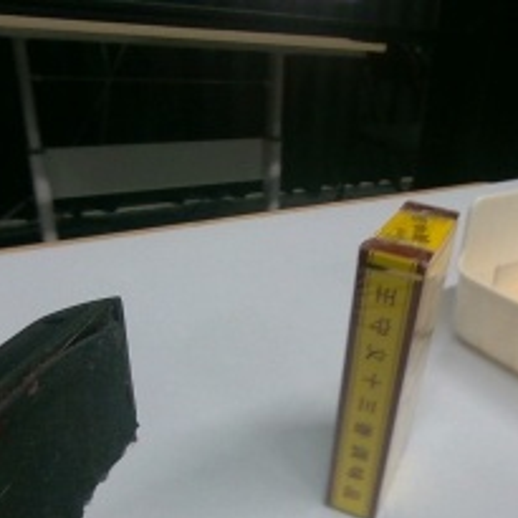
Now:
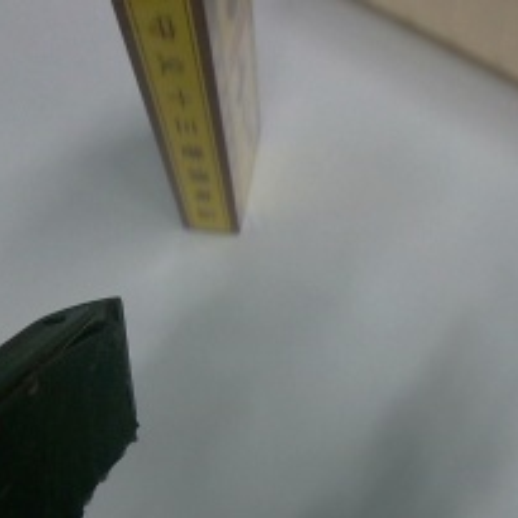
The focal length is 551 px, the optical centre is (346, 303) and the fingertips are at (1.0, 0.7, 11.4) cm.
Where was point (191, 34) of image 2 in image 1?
[400, 336]
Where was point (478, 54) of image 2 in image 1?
out of view
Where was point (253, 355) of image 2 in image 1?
out of view
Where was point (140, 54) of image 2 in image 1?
[356, 341]
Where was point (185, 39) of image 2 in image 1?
[393, 338]
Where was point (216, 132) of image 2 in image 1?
[389, 418]
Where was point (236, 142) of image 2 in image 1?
[396, 436]
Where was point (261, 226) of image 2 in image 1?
out of view
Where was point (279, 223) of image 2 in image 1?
out of view
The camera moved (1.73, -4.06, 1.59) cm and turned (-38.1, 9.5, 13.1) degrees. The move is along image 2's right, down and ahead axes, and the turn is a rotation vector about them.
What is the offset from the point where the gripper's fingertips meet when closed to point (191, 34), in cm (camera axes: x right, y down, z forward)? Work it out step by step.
Match in image 1: (400, 336)
Lens distortion: small
With the camera's turn undone = (400, 336) rotated by (38.1, -9.5, -13.1) degrees = (265, -80)
Disparity in y = -80 - 34 = -114 px
Pixels from centre = -80 - 303 = -383 px
Depth = (focal length × move down - pixels from centre × move ahead) / disparity = (551 × (-4.06) - (-383) × 1.59) / (-114) = (-2237.06 - (-608.97)) / (-114) = -1628.09 / (-114) = 14.3 cm
Right of the camera = (x - centre x) × depth / focal length = (191 - 346) × 14.3 / 551 = -4.0 cm
Down from the camera = (y - centre y) × depth / focal length = (34 - 303) × 14.3 / 551 = -7.0 cm
Offset = (right, down, depth) - fingertips = (-4.0, -7.0, 14.3) - (1.0, 0.7, 11.4) = (-5.0, -7.7, 2.9) cm
If I closed now, would that point be between the fingertips? no
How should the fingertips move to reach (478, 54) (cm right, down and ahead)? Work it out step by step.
Match in image 1: out of view, so can't triangulate
Depth ≈ 26.2 cm
Right of the camera ≈ 6.3 cm
Down from the camera ≈ -12.0 cm
Offset = (right, down, depth) - fingertips = (6.3, -12.0, 26.2) - (1.0, 0.7, 11.4) = (5.3, -12.7, 14.8) cm
If I closed now, would that point be between the fingertips? no
